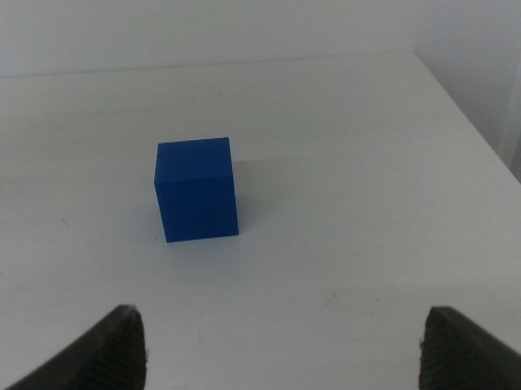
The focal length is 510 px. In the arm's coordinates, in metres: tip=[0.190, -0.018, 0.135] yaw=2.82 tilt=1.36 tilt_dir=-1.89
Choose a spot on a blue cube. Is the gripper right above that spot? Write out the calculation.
Blue cube: at (196, 189)
Spot straight below the gripper: below the image
Offset right in the image ~ -0.048 m
Offset up in the image ~ 0.201 m
Image right, in the arm's axes = (cos(yaw), sin(yaw)) = (cos(2.82), sin(2.82)) = (-0.949, 0.316)
Image up, in the arm's axes = (-sin(yaw), cos(yaw)) = (-0.316, -0.949)
Move = offset right * image right + offset up * image up = -0.048 * (-0.949, 0.316) + 0.201 * (-0.316, -0.949) = (-0.018, -0.206) m
New position = tip + move = (0.190, -0.018) + (-0.018, -0.206) = (0.172, -0.224) m
Length of the move = sqrt((-0.018)**2 + (-0.206)**2) = 0.207 m
Lined up (within 0.02 m)? 0.207 >= 0.02, so no
